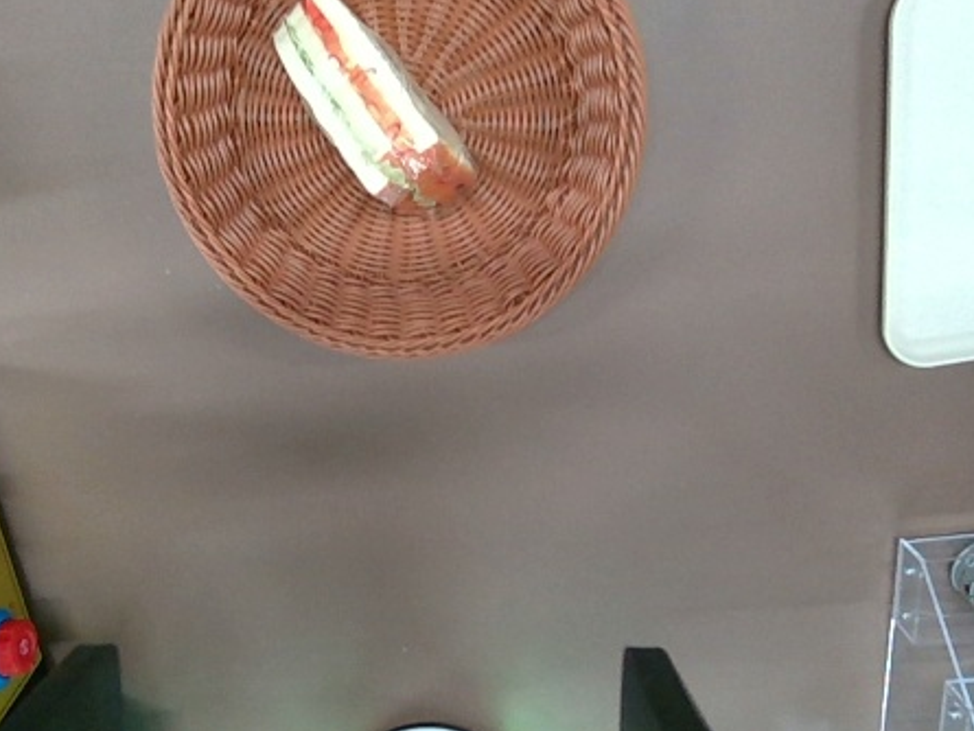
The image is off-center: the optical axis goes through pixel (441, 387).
Query: Estimate where the sandwich is relative to the camera in 3D, returning x, y, z in inches with axes x forward, y right, z up.
Result: 17.3, -0.9, 4.9
